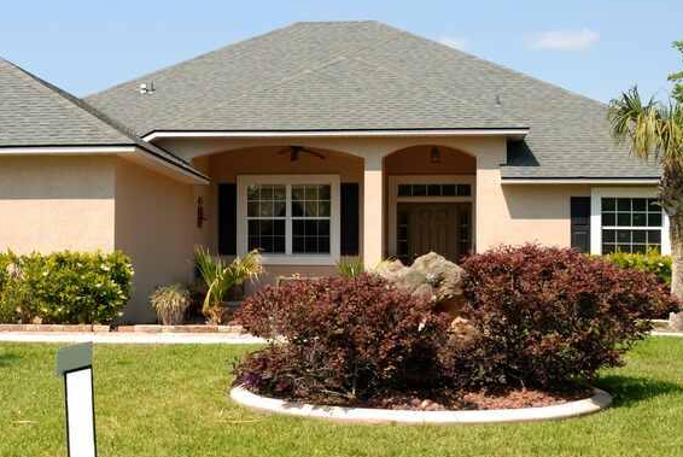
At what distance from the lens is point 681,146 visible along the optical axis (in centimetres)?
1616

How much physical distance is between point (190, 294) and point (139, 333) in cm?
373

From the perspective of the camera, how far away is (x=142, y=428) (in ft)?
25.3

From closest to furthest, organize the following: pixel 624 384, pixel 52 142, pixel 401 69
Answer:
pixel 624 384
pixel 52 142
pixel 401 69

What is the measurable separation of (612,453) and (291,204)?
14540mm

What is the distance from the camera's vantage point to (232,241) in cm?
2160

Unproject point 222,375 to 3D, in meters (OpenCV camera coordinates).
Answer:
(-1.37, 1.68, 10.58)

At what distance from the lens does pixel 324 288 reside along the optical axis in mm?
9074

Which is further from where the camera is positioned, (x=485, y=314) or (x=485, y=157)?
(x=485, y=157)

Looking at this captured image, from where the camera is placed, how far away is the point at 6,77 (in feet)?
59.8

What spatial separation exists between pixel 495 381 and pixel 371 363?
146 centimetres

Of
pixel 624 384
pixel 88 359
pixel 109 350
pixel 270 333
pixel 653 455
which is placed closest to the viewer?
pixel 88 359

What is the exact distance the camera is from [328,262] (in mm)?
20875

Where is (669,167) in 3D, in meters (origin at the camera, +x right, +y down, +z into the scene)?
(5.65, -1.09, 16.80)

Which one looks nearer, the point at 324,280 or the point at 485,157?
the point at 324,280

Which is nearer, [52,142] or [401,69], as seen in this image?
[52,142]

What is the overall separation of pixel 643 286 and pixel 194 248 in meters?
13.0

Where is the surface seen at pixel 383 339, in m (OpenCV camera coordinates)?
(0.37, 1.03, 8.72)

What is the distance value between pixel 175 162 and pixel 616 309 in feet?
34.2

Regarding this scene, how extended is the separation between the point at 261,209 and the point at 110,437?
14400 millimetres

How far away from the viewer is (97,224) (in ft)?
52.0

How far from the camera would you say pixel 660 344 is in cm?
1446

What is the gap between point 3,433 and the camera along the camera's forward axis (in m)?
7.29
